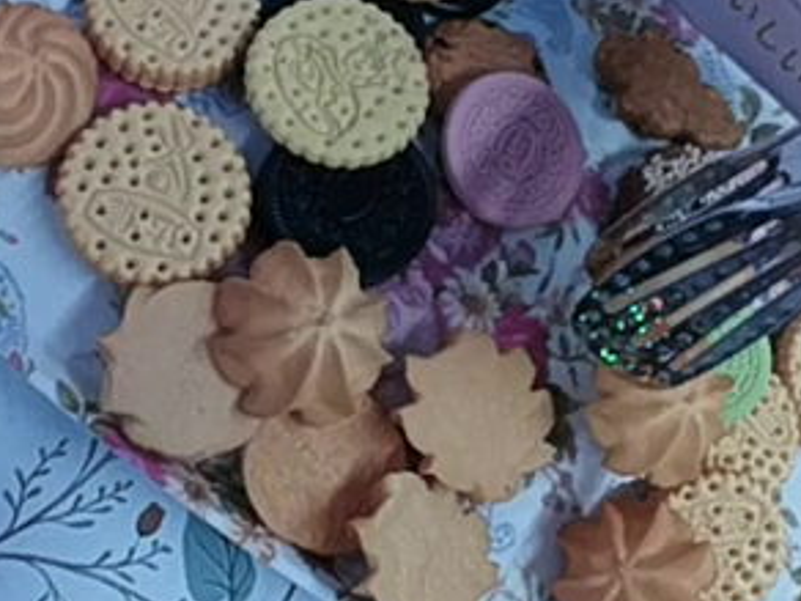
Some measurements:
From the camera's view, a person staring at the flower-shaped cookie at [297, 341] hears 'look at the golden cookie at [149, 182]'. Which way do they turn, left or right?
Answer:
left
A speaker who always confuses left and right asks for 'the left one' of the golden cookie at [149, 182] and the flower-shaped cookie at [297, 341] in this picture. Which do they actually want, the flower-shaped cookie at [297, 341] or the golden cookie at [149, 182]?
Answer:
the flower-shaped cookie
